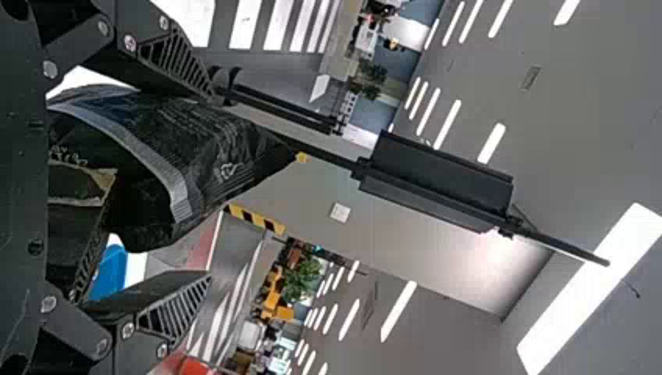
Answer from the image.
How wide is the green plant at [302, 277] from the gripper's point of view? About 2.4ft
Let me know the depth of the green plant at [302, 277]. About 27.4ft
